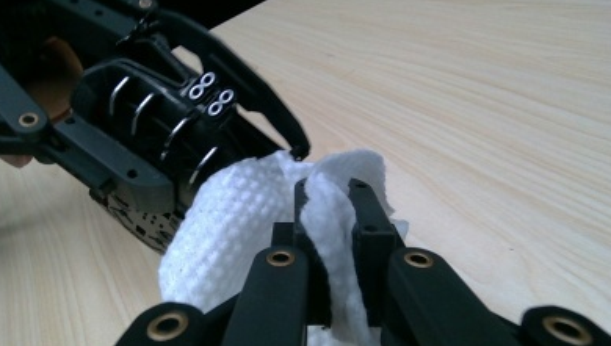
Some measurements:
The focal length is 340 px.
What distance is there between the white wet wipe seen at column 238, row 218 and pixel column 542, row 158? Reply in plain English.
Just about 18.9 cm.
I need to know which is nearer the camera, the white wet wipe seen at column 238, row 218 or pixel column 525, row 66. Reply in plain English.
The closer one is the white wet wipe seen at column 238, row 218.
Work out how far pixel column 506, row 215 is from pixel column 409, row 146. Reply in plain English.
Approximately 7.4 cm.
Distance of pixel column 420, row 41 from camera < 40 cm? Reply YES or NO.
YES.
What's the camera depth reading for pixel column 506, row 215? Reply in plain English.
Looks like 17.8 cm.
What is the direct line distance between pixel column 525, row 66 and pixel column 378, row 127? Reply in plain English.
It comes to 12.3 cm.
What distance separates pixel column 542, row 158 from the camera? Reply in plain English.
The camera is 19.8 cm from pixel column 542, row 158.
